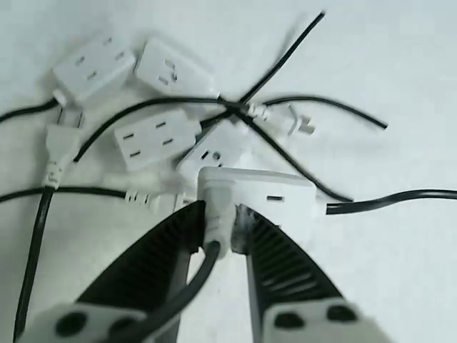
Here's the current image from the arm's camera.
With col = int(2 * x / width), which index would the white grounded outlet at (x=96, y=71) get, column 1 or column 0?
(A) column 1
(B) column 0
(B) column 0
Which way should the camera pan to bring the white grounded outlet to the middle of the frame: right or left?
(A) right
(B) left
(B) left
